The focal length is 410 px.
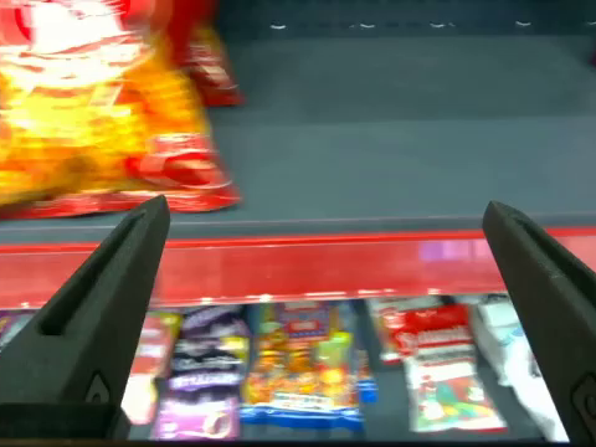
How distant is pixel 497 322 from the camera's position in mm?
496

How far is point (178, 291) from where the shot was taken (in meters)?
0.21

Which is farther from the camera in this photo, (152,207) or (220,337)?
(220,337)

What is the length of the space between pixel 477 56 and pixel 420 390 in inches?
14.36

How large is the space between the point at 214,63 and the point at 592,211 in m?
0.25

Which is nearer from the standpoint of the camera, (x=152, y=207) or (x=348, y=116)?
(x=152, y=207)

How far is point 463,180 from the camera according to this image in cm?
23.7

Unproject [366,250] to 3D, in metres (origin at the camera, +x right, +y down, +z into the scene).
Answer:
(0.036, 0.014, 0.210)

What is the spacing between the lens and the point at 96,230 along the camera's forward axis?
21.2 cm

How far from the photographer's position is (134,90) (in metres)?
0.20

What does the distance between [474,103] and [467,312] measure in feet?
1.06

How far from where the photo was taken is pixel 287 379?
1.567 ft

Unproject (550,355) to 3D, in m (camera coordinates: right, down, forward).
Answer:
(0.059, 0.031, 0.094)

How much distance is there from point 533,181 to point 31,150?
0.26 meters

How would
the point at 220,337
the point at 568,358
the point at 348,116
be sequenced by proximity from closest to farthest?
the point at 568,358 → the point at 348,116 → the point at 220,337

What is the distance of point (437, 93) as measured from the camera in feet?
1.03

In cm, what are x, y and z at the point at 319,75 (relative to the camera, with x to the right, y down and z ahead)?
(1.8, -12.0, 33.5)

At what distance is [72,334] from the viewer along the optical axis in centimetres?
7.8

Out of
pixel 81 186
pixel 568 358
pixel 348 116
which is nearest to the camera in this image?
pixel 568 358

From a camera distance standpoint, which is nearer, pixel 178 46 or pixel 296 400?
pixel 178 46

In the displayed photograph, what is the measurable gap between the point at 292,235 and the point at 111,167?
0.314 feet

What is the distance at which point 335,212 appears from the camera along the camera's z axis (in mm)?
215

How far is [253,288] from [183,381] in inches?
13.27
